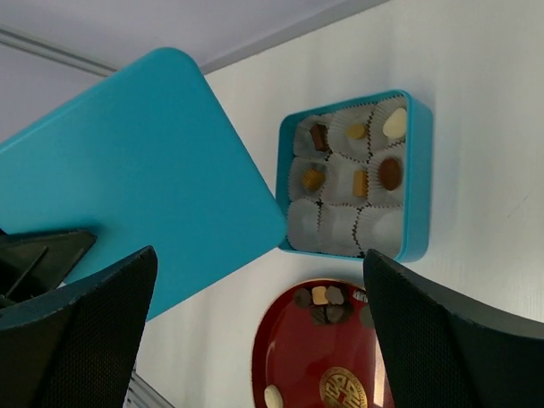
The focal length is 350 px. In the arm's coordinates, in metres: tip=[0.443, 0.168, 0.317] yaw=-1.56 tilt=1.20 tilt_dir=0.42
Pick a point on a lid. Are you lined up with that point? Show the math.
Lid: pixel (141, 163)
Where the gripper would land if lowered vertically: (472, 264)
Error right in the picture ≈ -0.127 m
Error up in the picture ≈ 0.069 m
Picture right, in the arm's axes = (cos(yaw), sin(yaw)) = (cos(-1.56), sin(-1.56)) = (0.011, -1.000)
Picture up, in the arm's axes = (-sin(yaw), cos(yaw)) = (1.000, 0.011)
Move = error right × picture right + error up × picture up = -0.127 × (0.011, -1.000) + 0.069 × (1.000, 0.011) = (0.068, 0.128) m
New position = tip + move = (0.443, 0.168) + (0.068, 0.128) = (0.511, 0.296) m
Distance to move = √(0.068² + 0.128²) = 0.145 m
Lined up (within 0.02 m)? 0.145 ≥ 0.02, so no
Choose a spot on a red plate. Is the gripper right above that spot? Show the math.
Red plate: pixel (327, 370)
Where the gripper would land if lowered vertically: (472, 264)
Error right in the picture ≈ -0.185 m
Error up in the picture ≈ -0.139 m
Picture right, in the arm's axes = (cos(yaw), sin(yaw)) = (cos(-1.56), sin(-1.56)) = (0.011, -1.000)
Picture up, in the arm's axes = (-sin(yaw), cos(yaw)) = (1.000, 0.011)
Move = error right × picture right + error up × picture up = -0.185 × (0.011, -1.000) + (-0.139) × (1.000, 0.011) = (-0.141, 0.183) m
New position = tip + move = (0.443, 0.168) + (-0.141, 0.183) = (0.302, 0.351) m
Distance to move = √((-0.141)² + 0.183²) = 0.231 m
Lined up (within 0.02 m)? 0.231 ≥ 0.02, so no
